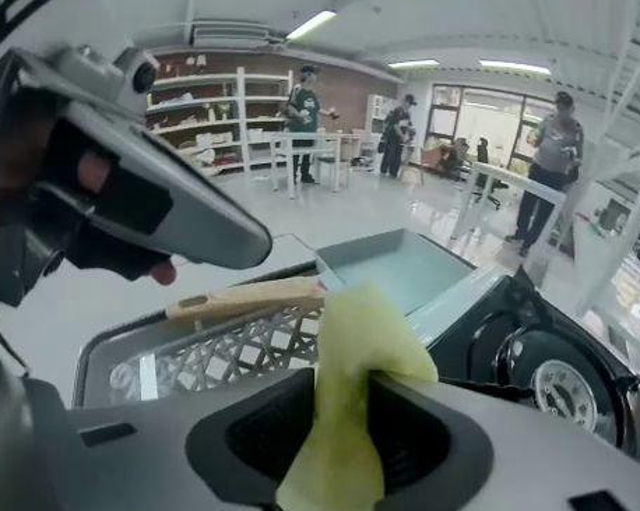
Estimate the distance that separates the wooden handle at (x=242, y=299) and the point at (x=507, y=379). (Unit: centimetres) -> 22.7 cm
distance camera the wooden handle at (x=242, y=299)
(Unit: centimetres) -> 19.6 cm
Range to the point at (x=507, y=379)? (Unit: centimetres) -> 9.3 cm
is the point at (x=326, y=194) more distant from the lens than the cloth at (x=348, y=383)
(yes/no) -> yes
depth of the point at (x=436, y=208)
(Unit: centimetres) -> 257.6 cm
Distance from camera to the point at (x=428, y=409): does it exceed 3.8 cm? (yes/no) -> yes
